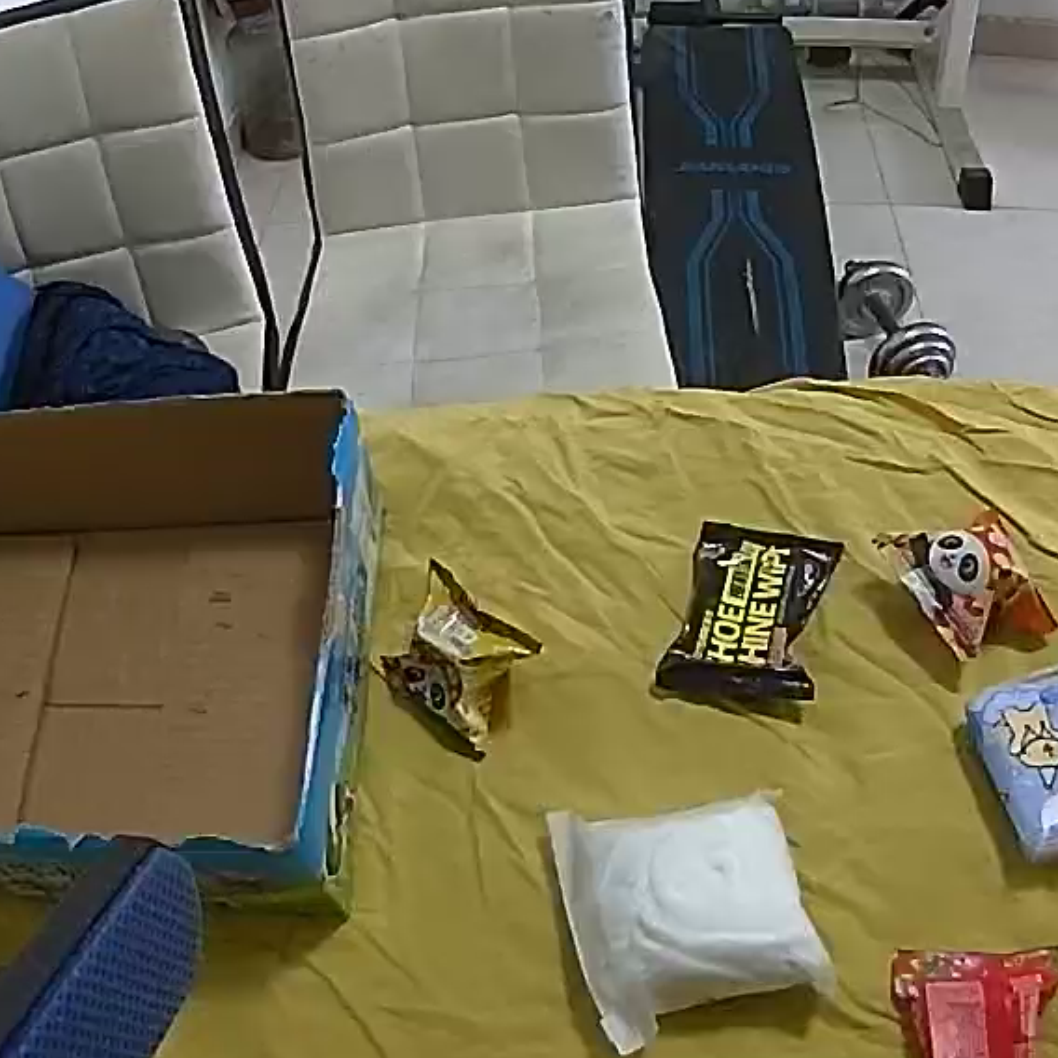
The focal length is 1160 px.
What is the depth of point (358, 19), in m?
1.18
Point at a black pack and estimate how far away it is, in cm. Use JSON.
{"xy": [747, 615], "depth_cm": 65.1}
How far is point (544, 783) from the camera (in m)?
0.60
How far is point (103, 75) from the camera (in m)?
1.04
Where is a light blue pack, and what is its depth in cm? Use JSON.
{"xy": [1055, 759], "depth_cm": 57.0}
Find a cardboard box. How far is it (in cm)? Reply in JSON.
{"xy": [73, 690], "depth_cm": 61.4}
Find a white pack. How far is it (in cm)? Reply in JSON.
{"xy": [691, 913], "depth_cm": 50.3}
